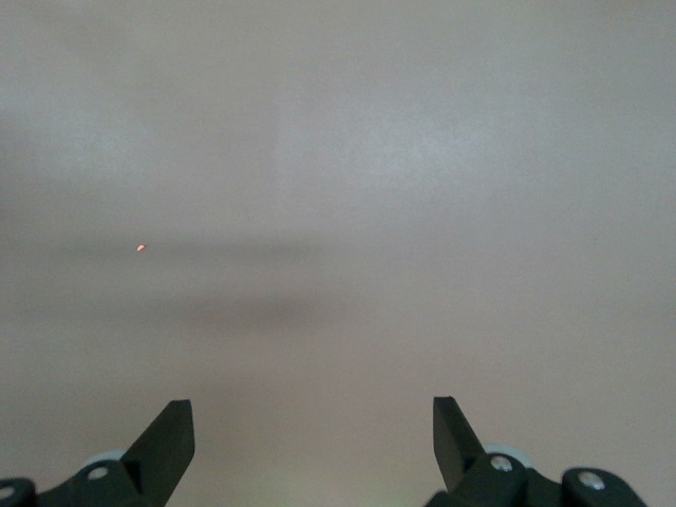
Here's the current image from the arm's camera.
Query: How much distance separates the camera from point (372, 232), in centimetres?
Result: About 60.0 cm
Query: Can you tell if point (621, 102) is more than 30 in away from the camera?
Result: Nope
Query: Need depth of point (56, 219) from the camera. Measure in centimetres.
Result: About 60.3 cm
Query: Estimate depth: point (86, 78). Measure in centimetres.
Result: About 57.0 cm
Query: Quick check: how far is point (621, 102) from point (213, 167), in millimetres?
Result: About 581 mm
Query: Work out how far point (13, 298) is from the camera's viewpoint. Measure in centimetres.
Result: About 62.3 cm
